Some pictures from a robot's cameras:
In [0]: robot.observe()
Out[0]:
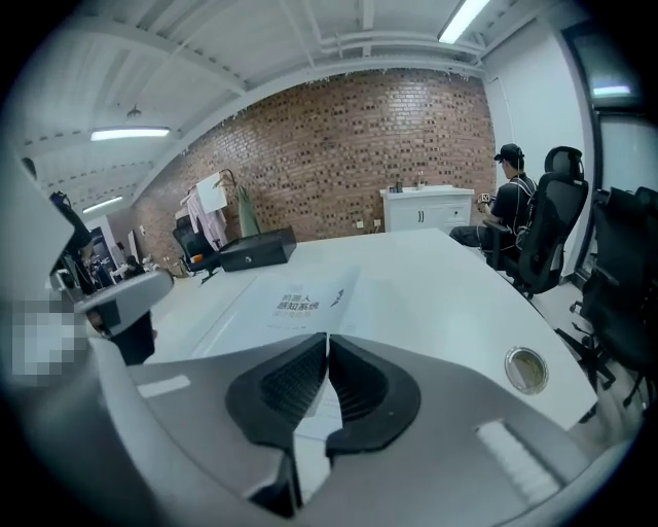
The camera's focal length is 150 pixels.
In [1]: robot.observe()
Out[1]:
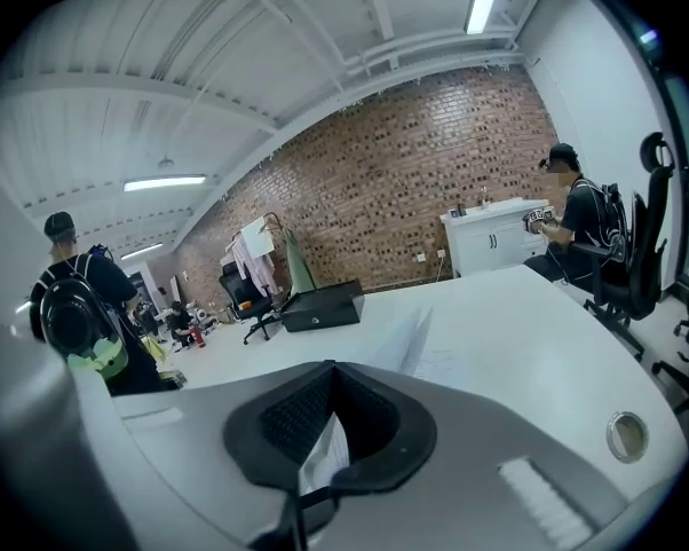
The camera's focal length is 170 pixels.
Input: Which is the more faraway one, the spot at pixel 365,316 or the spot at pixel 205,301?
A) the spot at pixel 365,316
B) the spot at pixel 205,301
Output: B
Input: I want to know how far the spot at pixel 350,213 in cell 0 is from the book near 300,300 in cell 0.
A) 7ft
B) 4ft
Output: A
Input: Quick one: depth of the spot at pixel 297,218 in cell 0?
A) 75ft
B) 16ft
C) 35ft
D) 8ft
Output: D
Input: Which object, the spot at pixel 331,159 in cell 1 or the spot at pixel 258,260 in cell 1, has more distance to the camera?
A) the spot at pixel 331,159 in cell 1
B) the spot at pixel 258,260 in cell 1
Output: B
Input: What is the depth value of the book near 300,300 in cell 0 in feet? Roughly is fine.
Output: 1ft.
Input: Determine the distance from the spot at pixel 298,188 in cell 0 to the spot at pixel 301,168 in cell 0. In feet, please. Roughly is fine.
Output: 1ft.
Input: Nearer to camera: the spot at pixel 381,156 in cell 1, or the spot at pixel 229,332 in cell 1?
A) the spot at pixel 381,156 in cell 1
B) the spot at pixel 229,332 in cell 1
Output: A
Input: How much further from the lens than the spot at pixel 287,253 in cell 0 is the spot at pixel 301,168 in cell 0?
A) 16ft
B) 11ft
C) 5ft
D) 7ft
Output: C
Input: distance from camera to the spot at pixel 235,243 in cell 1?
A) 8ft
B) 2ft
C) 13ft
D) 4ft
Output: A
